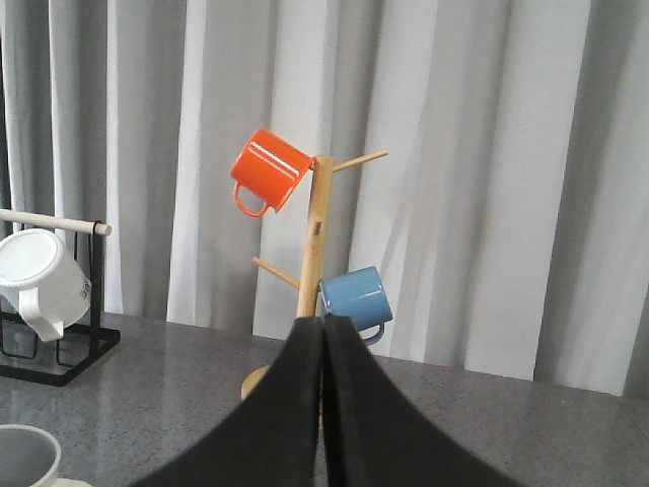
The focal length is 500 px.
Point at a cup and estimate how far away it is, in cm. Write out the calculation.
Location: (269, 167)
Edges: (238, 158), (291, 193)
Size in the image = √((291 − 238)² + (193 − 158)²) = 64 px
True size ≈ 6.8 cm
Depth = focal length × true size ÷ size in the image = 500 × 6.8 ÷ 64 = 53.1 cm
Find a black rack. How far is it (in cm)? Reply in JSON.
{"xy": [42, 365], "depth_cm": 60.0}
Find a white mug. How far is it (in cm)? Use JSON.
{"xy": [44, 283], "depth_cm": 53.2}
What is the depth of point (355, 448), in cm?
6.4
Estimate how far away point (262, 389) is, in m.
0.081
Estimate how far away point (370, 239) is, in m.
0.703
